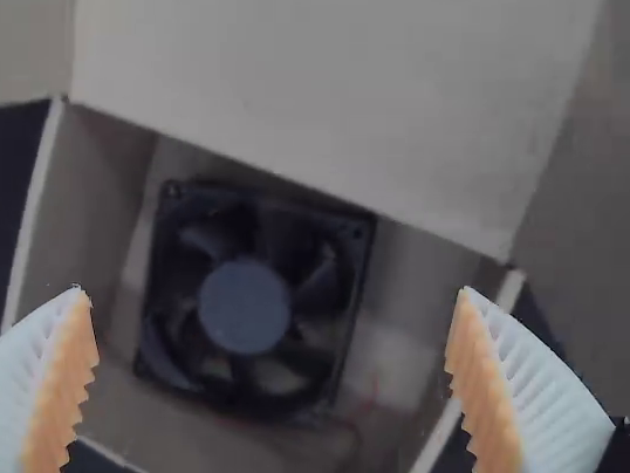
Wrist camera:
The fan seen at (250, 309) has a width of 9.2 cm.
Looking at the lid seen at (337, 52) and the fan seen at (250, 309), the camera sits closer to the lid.
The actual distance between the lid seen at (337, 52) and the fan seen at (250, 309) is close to 13.1 cm.
